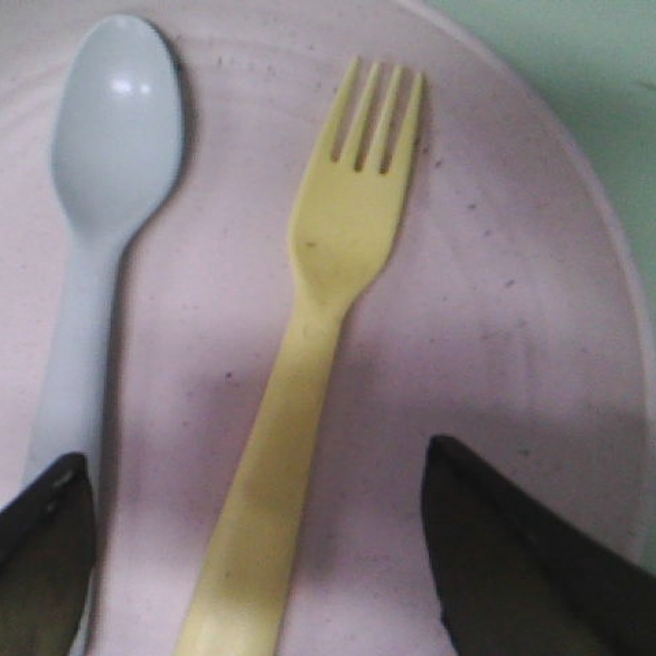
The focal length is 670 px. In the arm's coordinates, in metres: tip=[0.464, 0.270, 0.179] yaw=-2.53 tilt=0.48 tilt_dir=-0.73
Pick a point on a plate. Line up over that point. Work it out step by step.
Plate: at (499, 334)
Going straight down, the gripper lands at: (287, 467)
Error right in the image ≈ 0.051 m
Error up in the image ≈ 0.030 m
Image right, in the arm's axes = (cos(yaw), sin(yaw)) = (cos(-2.53), sin(-2.53)) = (-0.819, -0.574)
Image up, in the arm's axes = (-sin(yaw), cos(yaw)) = (0.574, -0.819)
Move = error right × image right + error up × image up = 0.051 × (-0.819, -0.574) + 0.030 × (0.574, -0.819) = (-0.025, -0.054) m
New position = tip + move = (0.464, 0.270) + (-0.025, -0.054) = (0.439, 0.216) m
Distance to move = √((-0.025)² + (-0.054)²) = 0.060 m
Lined up before moving (within 0.02 m)? 0.060 ≥ 0.02, so no
